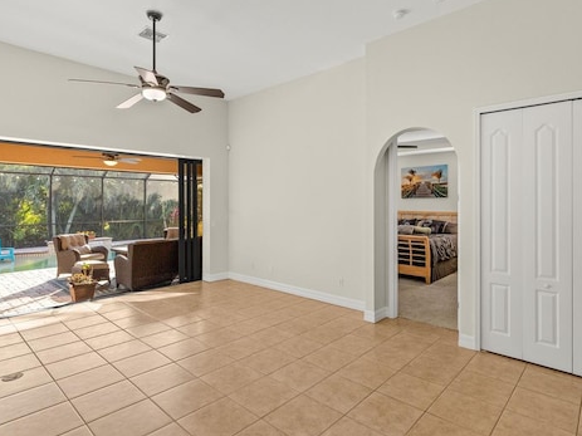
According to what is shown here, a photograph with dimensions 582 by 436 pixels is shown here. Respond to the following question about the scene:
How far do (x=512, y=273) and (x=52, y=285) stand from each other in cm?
803

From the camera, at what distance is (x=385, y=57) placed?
399 cm

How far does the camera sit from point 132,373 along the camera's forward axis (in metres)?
3.15

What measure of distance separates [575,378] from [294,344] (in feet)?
8.17

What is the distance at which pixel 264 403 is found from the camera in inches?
103

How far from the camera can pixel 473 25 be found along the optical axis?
10.7ft

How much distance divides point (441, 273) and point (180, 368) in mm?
5167

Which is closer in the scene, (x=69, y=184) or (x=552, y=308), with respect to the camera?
(x=552, y=308)

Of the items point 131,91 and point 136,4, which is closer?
point 136,4

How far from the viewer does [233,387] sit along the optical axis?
2866mm

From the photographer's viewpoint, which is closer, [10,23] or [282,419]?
[282,419]

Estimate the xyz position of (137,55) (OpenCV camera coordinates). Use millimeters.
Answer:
(-2052, -2194, 4660)

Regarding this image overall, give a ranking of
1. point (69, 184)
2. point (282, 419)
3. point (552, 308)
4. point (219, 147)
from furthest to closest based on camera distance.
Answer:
point (69, 184) > point (219, 147) > point (552, 308) > point (282, 419)

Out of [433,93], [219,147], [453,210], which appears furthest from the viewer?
[453,210]

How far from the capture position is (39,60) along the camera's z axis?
457 centimetres

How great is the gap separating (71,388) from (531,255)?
13.4 feet

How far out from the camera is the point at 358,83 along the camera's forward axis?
15.1 feet

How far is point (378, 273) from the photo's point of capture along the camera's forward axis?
4.29 m

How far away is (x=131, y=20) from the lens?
372 cm

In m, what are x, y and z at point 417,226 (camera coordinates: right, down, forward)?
(2.91, 0.19, 7.67)

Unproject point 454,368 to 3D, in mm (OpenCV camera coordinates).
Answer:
(1465, 1339, 3048)

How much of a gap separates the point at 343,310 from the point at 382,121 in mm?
2572

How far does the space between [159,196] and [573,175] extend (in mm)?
13275
